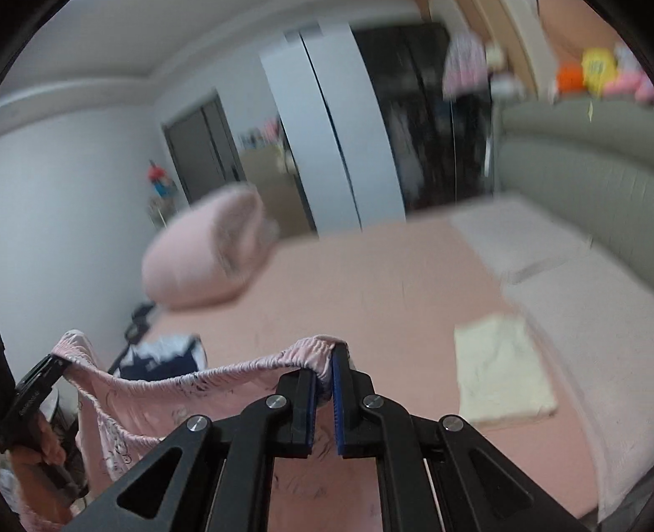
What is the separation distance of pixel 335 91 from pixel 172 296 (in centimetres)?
163.5

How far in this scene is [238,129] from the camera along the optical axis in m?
2.06

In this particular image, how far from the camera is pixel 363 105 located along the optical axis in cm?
154.0

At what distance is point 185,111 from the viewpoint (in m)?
2.03

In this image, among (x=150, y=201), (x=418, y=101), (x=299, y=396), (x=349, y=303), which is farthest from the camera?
(x=150, y=201)

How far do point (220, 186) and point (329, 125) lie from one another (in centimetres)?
137.1

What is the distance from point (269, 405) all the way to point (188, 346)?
32.25 inches

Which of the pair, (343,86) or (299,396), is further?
(343,86)

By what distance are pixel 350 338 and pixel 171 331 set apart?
787mm

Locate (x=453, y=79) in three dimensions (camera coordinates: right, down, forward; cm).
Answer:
(84.6, -127.1, 124.2)

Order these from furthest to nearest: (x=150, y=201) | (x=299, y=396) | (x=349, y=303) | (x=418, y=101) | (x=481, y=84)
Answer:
(x=150, y=201), (x=418, y=101), (x=481, y=84), (x=349, y=303), (x=299, y=396)

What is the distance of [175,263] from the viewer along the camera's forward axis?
0.94 metres

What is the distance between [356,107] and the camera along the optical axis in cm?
155.8

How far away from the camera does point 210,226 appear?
3.050 ft

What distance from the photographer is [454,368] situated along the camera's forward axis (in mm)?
431

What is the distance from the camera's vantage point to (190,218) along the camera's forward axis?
1018 millimetres

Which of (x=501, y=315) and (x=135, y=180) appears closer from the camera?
(x=501, y=315)

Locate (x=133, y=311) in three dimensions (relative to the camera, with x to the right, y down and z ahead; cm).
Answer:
(-173.8, 38.0, 180.2)

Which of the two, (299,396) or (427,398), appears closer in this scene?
(299,396)

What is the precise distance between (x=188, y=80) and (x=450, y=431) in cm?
301.2

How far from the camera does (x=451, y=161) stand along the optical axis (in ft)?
5.35

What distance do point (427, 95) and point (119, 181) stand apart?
2716 mm

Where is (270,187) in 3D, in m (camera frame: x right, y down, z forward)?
(-0.464, -0.651, 2.030)
